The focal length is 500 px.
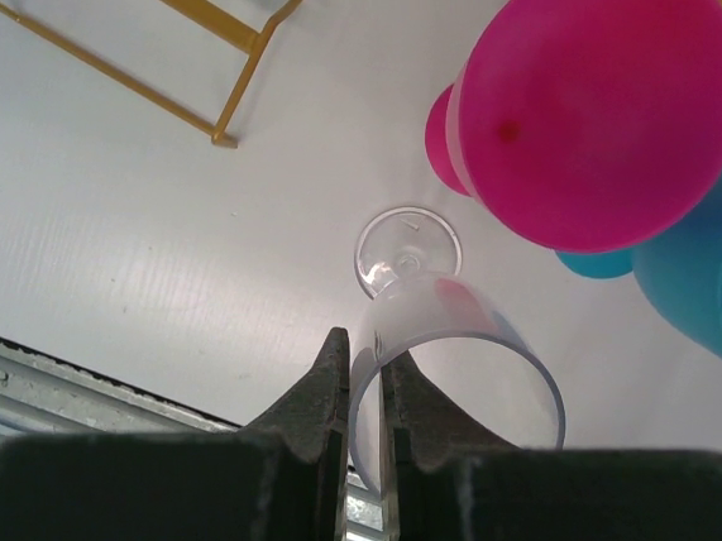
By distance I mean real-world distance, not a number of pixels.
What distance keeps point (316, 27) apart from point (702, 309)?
0.824ft

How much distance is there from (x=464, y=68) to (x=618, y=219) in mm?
66

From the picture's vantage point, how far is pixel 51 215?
328 mm

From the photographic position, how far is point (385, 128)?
1.006 feet

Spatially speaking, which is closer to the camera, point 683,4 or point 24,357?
point 683,4

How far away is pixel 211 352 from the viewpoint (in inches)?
13.52

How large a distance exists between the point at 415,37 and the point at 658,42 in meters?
0.177

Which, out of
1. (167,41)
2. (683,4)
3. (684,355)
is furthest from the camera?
(684,355)

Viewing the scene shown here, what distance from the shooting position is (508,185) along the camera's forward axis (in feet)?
0.489

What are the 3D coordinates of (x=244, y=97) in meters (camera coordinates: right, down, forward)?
(-0.071, -0.106, 0.307)

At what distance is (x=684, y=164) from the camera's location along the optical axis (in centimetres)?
14.8

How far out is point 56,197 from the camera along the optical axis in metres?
0.326

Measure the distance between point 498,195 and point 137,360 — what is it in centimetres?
29.3

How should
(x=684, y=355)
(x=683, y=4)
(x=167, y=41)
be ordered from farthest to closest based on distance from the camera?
(x=684, y=355) → (x=167, y=41) → (x=683, y=4)

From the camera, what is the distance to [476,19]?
29.1cm

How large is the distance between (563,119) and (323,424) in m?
0.115

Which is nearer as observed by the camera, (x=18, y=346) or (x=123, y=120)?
(x=123, y=120)

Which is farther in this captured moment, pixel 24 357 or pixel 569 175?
pixel 24 357

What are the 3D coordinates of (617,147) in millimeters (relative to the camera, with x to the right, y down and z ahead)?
(77, -37, 147)

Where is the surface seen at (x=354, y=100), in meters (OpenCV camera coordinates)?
(-0.004, -0.104, 0.304)

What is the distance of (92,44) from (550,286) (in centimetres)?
32.4

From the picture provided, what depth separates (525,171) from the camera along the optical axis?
148 millimetres

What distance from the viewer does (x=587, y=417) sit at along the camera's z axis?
0.341 metres
